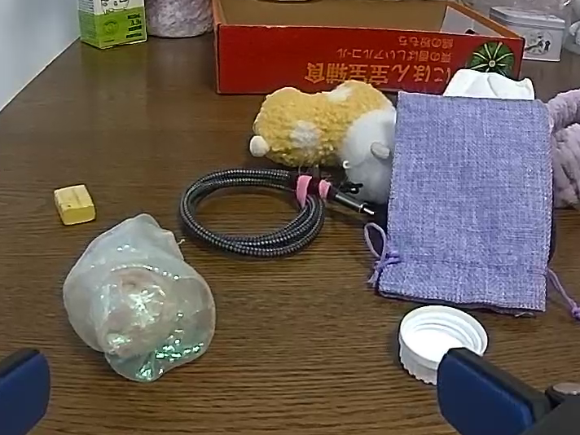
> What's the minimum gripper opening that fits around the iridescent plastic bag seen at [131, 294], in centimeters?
5.6 cm
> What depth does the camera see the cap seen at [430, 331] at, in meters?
0.269 m
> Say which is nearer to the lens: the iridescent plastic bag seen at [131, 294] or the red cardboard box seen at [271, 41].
the iridescent plastic bag
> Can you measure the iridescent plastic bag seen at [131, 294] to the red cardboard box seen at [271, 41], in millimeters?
393 mm
